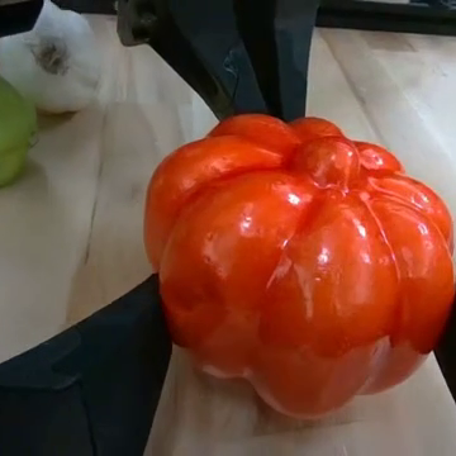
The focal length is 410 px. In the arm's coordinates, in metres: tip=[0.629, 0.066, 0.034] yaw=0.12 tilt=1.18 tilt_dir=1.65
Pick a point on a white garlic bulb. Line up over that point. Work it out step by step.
White garlic bulb: pixel (60, 63)
Spot straight below the gripper: (312, 295)
Error right in the picture ≈ -0.103 m
Error up in the picture ≈ 0.107 m
Picture right, in the arm's axes = (cos(yaw), sin(yaw)) = (cos(0.12), sin(0.12)) = (0.993, 0.120)
Picture up, in the arm's axes = (-sin(yaw), cos(yaw)) = (-0.120, 0.993)
Move = error right * picture right + error up * picture up = -0.103 * (0.993, 0.120) + 0.107 * (-0.120, 0.993) = (-0.115, 0.094) m
Target = tip + move = (0.629, 0.066) + (-0.115, 0.094) = (0.514, 0.160) m
Distance to move = sqrt((-0.115)^2 + 0.094^2) = 0.149 m
Lined up to begin with (within 0.02 m)? 0.149 >= 0.02, so no
